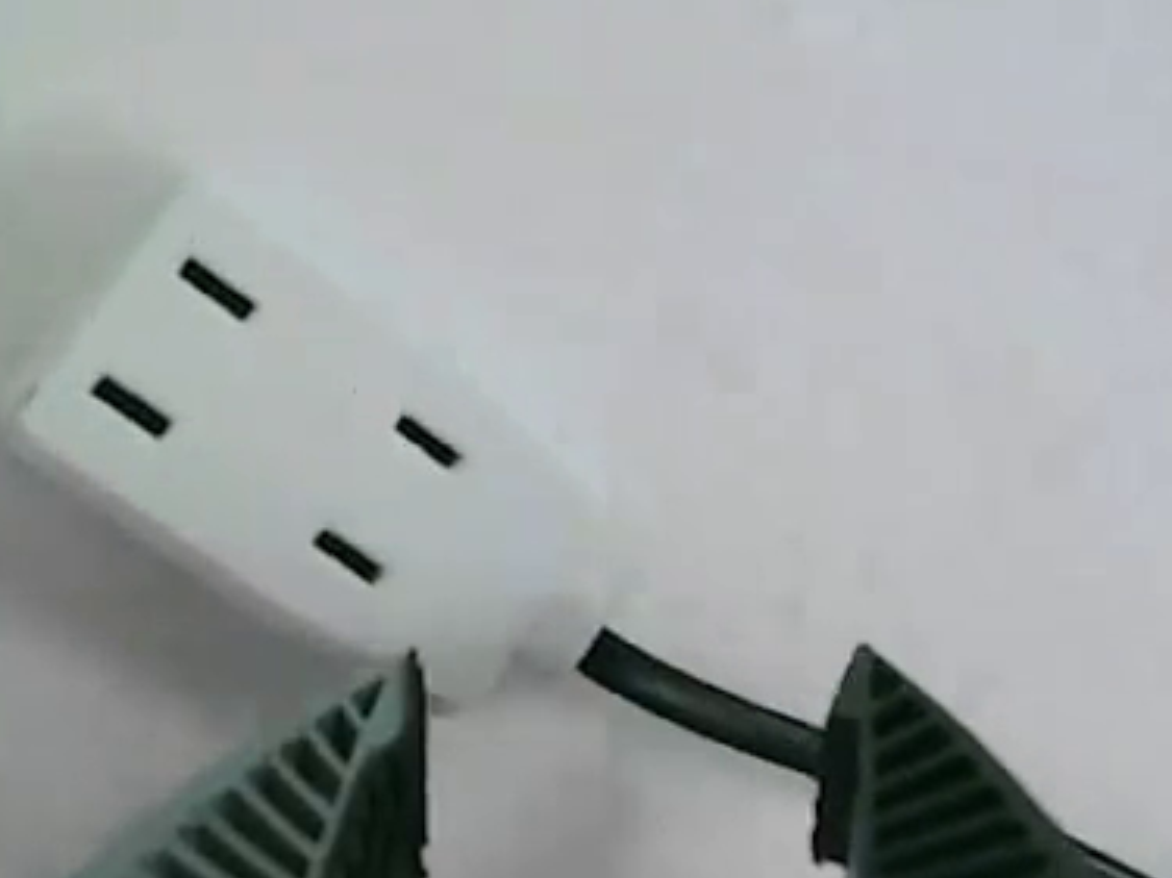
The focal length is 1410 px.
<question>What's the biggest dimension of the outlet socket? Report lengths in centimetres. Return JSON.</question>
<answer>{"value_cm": 6.1}</answer>
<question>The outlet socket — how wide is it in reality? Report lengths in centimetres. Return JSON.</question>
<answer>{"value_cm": 2.8}</answer>
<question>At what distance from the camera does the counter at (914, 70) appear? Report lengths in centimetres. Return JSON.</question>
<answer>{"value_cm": 16.0}</answer>
